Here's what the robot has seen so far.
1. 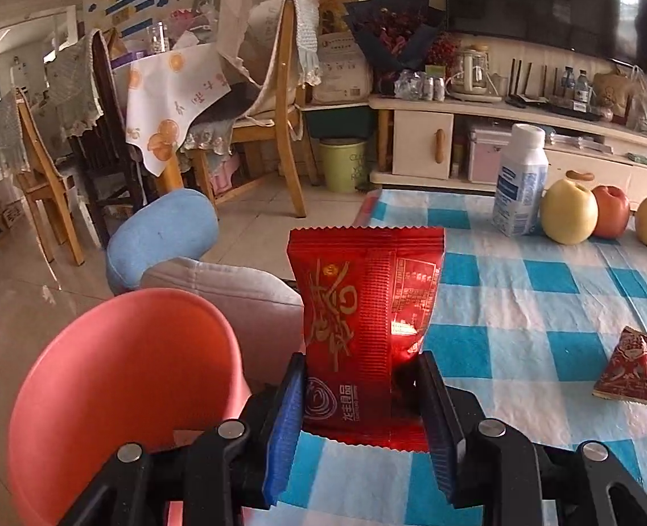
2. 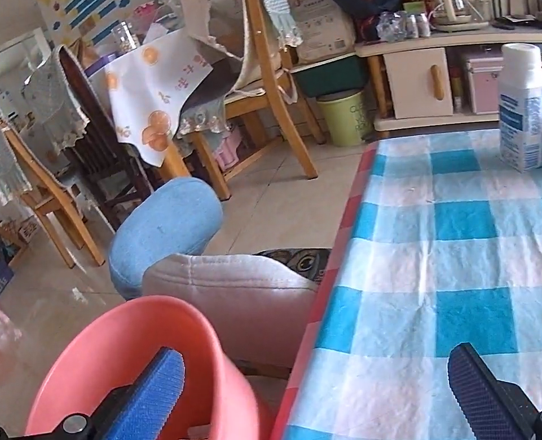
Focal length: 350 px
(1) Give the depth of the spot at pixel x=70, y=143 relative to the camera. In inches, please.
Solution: 47.2 inches
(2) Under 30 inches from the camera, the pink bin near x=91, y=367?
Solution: Yes
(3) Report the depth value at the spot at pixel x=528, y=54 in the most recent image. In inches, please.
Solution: 9.2 inches
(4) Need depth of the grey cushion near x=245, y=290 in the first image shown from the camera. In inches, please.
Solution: 13.3 inches
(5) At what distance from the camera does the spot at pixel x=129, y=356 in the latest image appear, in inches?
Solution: 11.1 inches
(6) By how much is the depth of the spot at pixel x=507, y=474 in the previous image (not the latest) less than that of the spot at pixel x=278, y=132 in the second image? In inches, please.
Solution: 72.7 inches
